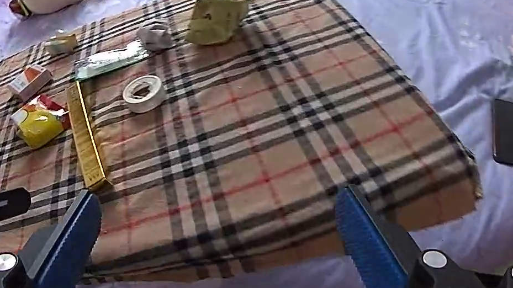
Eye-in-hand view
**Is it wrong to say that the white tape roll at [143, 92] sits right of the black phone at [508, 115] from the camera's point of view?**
yes

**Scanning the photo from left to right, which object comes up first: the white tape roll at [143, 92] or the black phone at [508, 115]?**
the white tape roll

